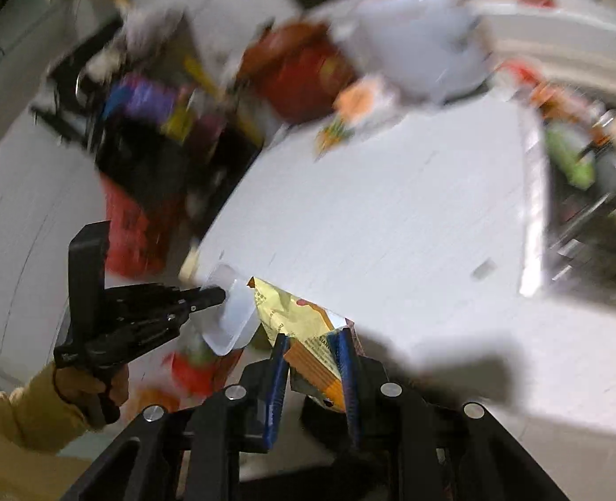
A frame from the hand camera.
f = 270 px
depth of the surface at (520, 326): 16 centimetres.
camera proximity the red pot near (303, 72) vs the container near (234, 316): The container.
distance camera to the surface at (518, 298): 17 centimetres.
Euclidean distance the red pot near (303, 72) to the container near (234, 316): 43 centimetres.
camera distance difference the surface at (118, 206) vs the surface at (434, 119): 67 centimetres.
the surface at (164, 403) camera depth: 123 centimetres.
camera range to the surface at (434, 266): 23 centimetres.
